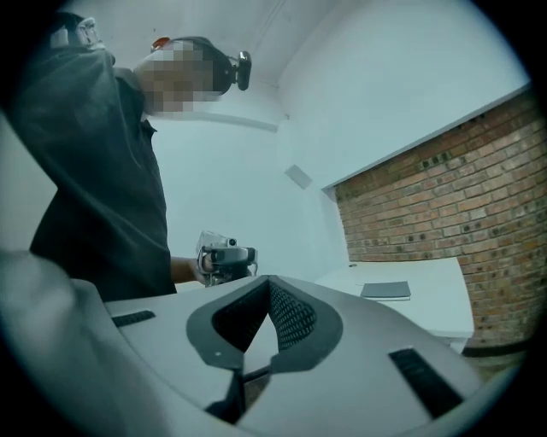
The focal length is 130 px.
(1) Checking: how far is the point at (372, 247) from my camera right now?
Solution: Roughly 0.80 m.
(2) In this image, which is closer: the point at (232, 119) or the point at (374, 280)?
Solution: The point at (374, 280).
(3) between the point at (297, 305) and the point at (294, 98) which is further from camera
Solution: The point at (294, 98).
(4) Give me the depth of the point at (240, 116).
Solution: Roughly 1.03 m.
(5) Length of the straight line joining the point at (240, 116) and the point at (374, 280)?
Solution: Roughly 1.61 m.
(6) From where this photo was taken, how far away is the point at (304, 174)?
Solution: Roughly 1.04 m.
